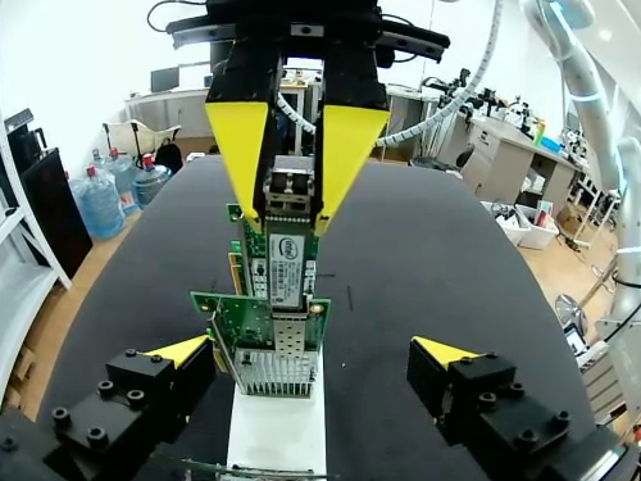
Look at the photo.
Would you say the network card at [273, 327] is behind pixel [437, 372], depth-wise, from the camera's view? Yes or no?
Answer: yes
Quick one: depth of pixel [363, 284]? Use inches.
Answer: about 13.0 in
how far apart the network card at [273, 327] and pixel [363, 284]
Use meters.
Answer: about 0.216 m
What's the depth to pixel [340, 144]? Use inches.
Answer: about 4.1 in
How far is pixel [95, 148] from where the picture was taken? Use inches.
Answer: about 63.5 in
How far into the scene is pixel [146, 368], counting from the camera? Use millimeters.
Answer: about 62 mm
